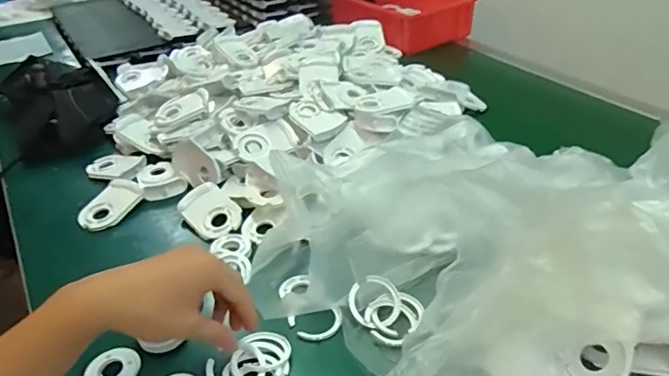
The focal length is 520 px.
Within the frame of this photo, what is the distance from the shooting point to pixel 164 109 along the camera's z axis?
76.8 centimetres

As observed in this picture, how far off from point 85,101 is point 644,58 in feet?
5.009

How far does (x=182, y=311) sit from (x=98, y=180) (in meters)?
0.410

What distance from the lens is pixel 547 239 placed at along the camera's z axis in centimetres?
40.1

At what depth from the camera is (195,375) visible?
0.441 m

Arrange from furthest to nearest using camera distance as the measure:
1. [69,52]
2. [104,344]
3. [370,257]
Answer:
[69,52] > [370,257] > [104,344]

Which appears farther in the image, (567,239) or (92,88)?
(92,88)

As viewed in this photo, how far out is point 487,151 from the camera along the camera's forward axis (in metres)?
0.641

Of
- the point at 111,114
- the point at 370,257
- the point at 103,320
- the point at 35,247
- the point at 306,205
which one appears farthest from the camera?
the point at 111,114

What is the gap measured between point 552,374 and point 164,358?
0.329 meters

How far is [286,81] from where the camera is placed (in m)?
0.797

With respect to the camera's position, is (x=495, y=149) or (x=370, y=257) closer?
(x=370, y=257)

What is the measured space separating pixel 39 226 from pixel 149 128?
0.662 feet

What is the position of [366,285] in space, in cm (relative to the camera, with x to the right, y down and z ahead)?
(3.2, 9.8, 51.3)

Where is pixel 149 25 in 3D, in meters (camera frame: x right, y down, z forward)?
(-0.445, -0.386, 1.241)

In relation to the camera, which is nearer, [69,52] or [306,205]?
[306,205]

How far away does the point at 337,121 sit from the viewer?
0.714m

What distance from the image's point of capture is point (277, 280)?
0.541m

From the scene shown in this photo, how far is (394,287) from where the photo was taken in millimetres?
516

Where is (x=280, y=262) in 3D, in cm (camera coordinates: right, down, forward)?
(-5.9, 8.1, 54.8)

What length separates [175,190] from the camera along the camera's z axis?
0.682 metres

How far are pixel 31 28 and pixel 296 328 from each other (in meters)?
1.213

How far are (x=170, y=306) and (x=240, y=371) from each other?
0.111m
